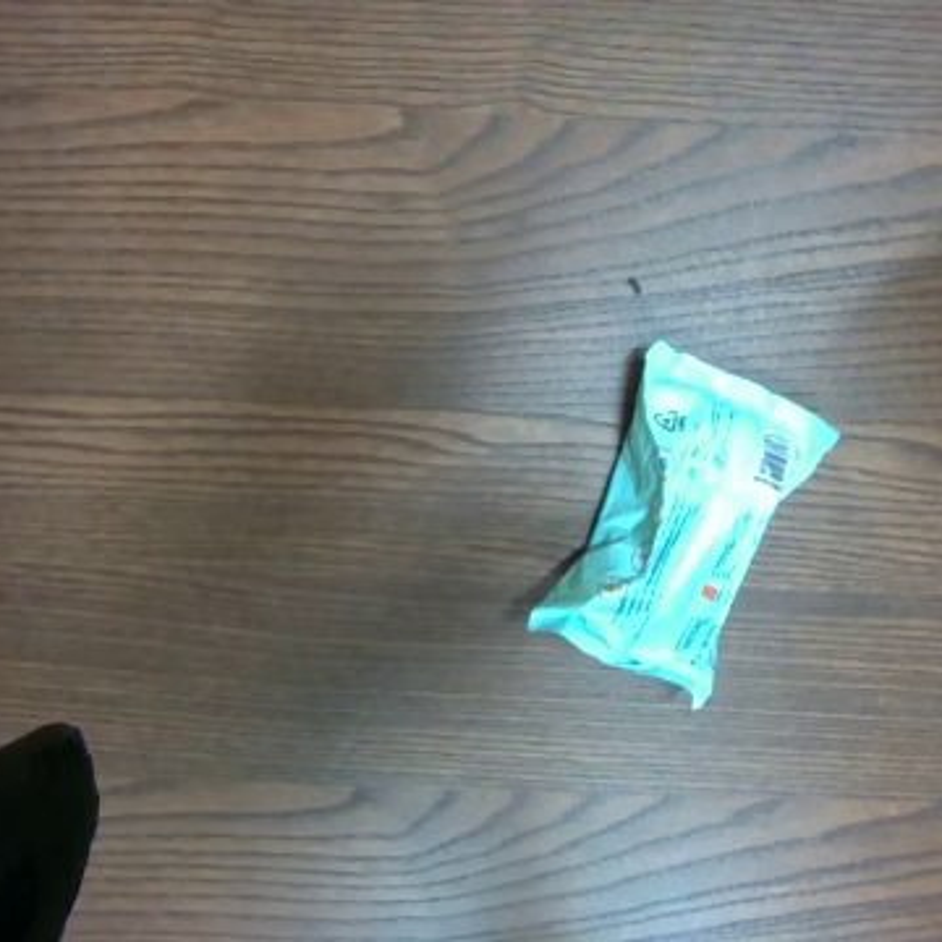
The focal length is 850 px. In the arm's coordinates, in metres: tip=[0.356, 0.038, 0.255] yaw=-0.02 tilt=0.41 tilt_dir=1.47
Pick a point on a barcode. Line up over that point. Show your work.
Barcode: at (775, 446)
Going straight down, the gripper lands at: (503, 522)
Error right in the picture ≈ 0.105 m
Error up in the picture ≈ 0.034 m
Picture right, in the arm's axes = (cos(yaw), sin(yaw)) = (cos(-0.02), sin(-0.02)) = (1.000, -0.020)
Picture up, in the arm's axes = (-sin(yaw), cos(yaw)) = (0.020, 1.000)
Move = error right × picture right + error up × picture up = 0.105 × (1.000, -0.020) + 0.034 × (0.020, 1.000) = (0.106, 0.032) m
Goal = tip + move = (0.356, 0.038) + (0.106, 0.032) = (0.462, 0.070) m
Distance to move = √(0.106² + 0.032²) = 0.111 m
Lined up to begin with (within 0.02 m)? 0.111 ≥ 0.02, so no
